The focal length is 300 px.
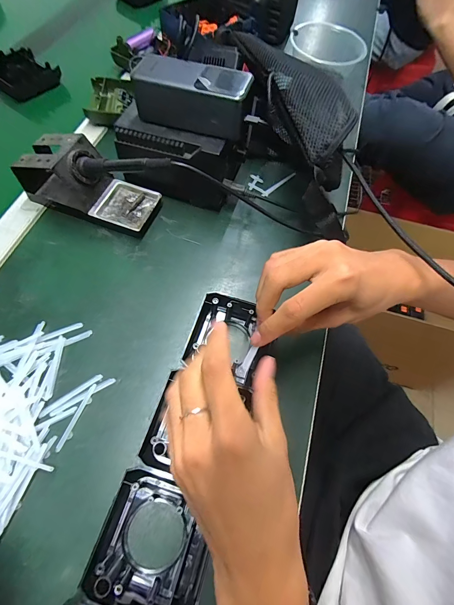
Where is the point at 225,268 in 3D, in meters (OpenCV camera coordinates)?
(-0.002, -0.043, 0.384)

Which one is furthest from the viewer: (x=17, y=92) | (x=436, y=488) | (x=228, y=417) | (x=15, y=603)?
(x=17, y=92)

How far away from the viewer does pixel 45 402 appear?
0.971ft

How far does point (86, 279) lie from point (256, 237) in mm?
224

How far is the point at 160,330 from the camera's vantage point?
34.1cm

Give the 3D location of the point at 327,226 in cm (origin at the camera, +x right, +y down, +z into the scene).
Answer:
(12.2, -9.2, 36.9)

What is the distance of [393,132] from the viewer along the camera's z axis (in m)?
0.639

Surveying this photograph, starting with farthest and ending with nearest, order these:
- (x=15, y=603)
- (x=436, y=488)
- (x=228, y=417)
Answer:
(x=436, y=488) → (x=15, y=603) → (x=228, y=417)

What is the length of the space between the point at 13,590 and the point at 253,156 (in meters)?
0.551

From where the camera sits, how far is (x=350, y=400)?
478mm

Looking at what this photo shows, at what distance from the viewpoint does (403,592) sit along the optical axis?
11.57 inches

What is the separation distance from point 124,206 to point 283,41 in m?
0.531

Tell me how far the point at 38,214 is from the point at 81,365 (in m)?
0.221

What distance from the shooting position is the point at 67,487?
0.887ft

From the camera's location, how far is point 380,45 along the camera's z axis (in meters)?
1.117

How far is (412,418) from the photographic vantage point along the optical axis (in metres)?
0.468

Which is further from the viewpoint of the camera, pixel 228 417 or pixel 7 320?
pixel 7 320

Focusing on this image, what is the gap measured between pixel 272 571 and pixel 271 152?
501mm

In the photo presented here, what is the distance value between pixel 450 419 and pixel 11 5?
1700 millimetres

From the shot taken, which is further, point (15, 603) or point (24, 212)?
point (24, 212)

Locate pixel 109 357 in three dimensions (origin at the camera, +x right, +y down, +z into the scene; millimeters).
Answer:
(-125, 59, 322)

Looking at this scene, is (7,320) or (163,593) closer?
(163,593)

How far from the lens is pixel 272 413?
218 mm
